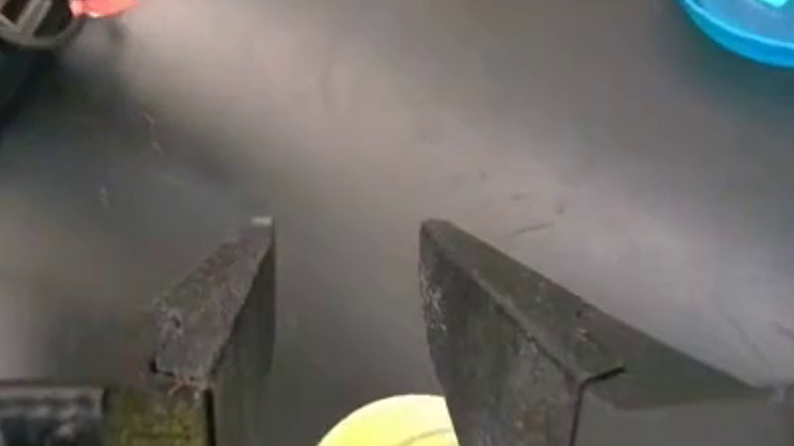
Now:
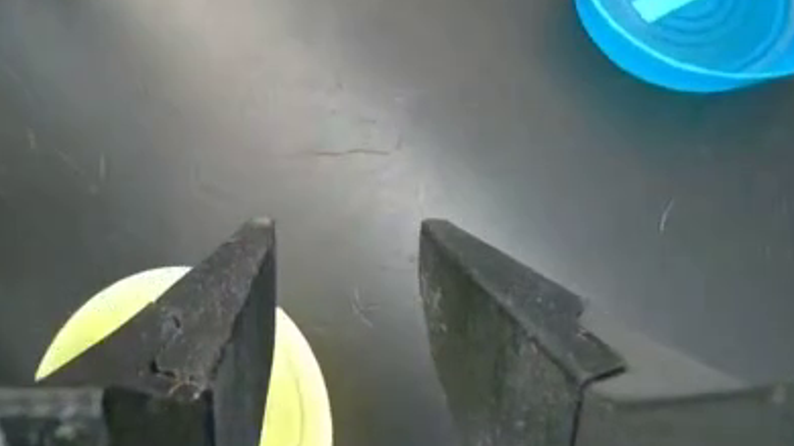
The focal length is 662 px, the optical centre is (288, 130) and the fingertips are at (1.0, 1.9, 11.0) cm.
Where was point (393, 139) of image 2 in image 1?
[554, 205]
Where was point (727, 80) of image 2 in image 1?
out of view
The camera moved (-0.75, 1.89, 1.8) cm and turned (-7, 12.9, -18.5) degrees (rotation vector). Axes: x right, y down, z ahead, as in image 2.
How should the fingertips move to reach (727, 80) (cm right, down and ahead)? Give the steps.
In image 1: out of view, so can't triangulate
Depth by eye ≈ 25.1 cm
Right of the camera ≈ 16.9 cm
Down from the camera ≈ -1.9 cm
Offset = (right, down, depth) - fingertips = (16.9, -1.9, 25.1) - (1.0, 1.9, 11.0) = (15.9, -3.8, 14.1) cm
Between the fingers? no
